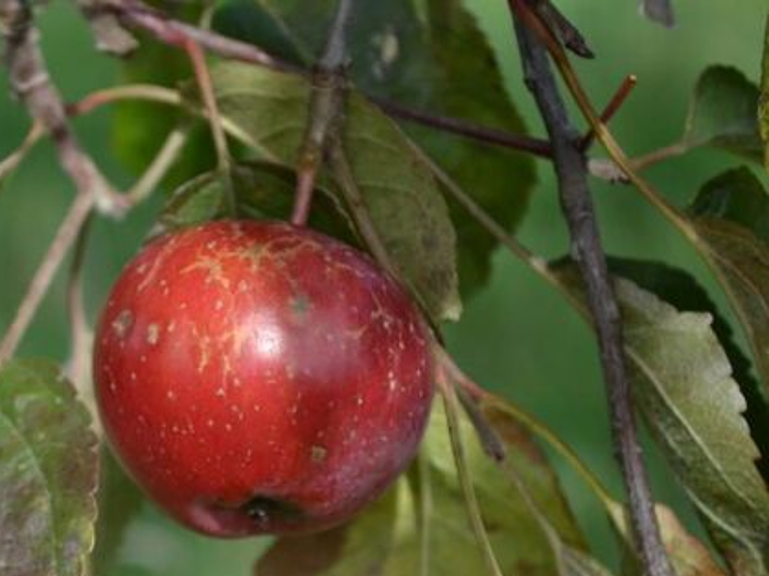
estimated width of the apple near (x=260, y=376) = 2.2 in
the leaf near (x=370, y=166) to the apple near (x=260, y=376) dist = 1.5 in
